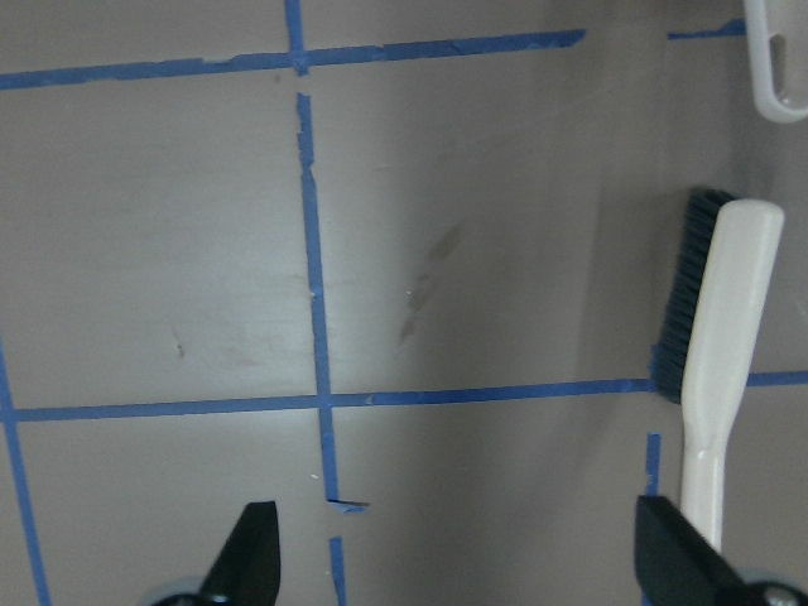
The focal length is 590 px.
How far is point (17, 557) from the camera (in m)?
0.475
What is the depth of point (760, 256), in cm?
35.1
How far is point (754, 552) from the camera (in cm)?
45.1
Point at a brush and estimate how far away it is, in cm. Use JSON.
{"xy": [730, 240], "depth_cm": 34.9}
